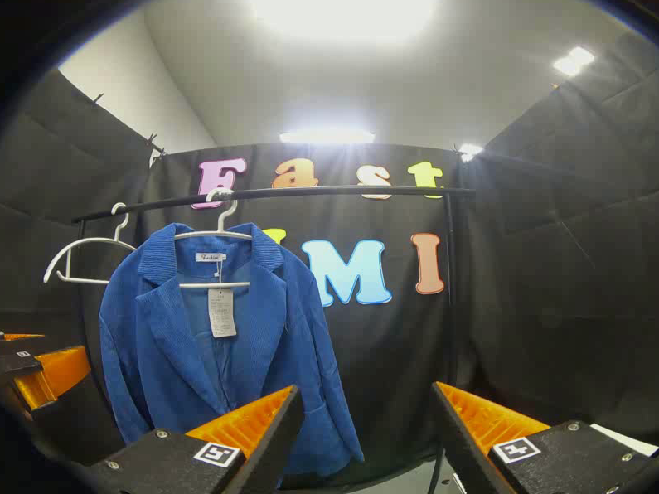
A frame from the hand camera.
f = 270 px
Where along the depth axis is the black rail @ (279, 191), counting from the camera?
16.4 in
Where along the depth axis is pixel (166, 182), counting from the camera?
41.9 in
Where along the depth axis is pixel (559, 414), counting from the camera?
15.6 in
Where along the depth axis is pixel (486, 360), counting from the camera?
30.6 in
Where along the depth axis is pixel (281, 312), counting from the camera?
16.1 in
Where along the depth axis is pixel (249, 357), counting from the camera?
15.3 in
